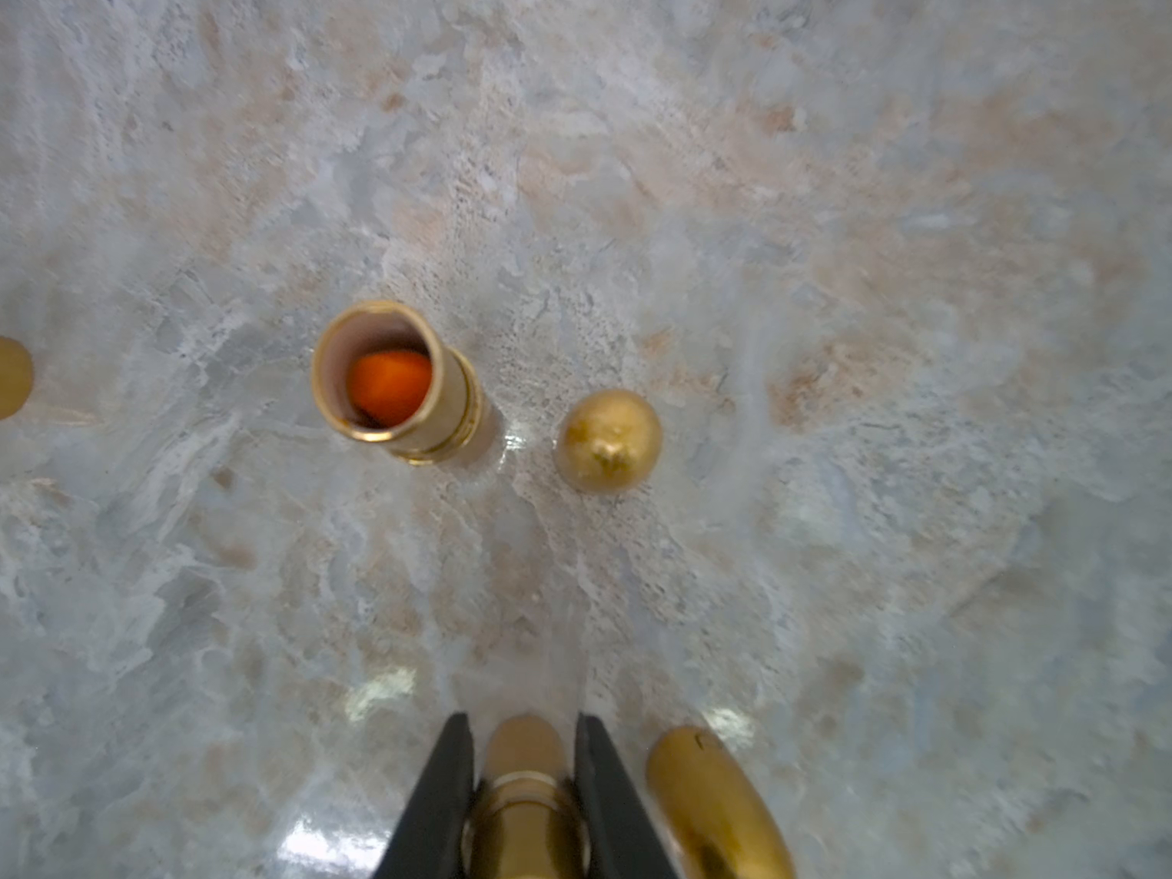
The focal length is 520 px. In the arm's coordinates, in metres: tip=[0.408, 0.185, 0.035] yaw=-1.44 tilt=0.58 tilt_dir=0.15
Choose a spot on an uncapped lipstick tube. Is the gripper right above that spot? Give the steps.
Uncapped lipstick tube: at (524, 831)
Where the gripper would land: (535, 741)
Gap right in the picture ≈ -0.001 m
Gap up in the picture ≈ -0.003 m
Picture right, in the arm's axes = (cos(yaw), sin(yaw)) = (cos(-1.44), sin(-1.44)) = (0.130, -0.991)
Picture up, in the arm's axes = (-sin(yaw), cos(yaw)) = (0.991, 0.130)
Move = gap right × picture right + gap up × picture up = -0.001 × (0.130, -0.991) + (-0.003) × (0.991, 0.130) = (-0.003, 0.001) m
New position = tip + move = (0.408, 0.185) + (-0.003, 0.001) = (0.405, 0.186) m
Length of the move = √((-0.003)² + 0.001²) = 0.003 m
Lined up (within 0.02 m)? 0.003 < 0.02, so yes
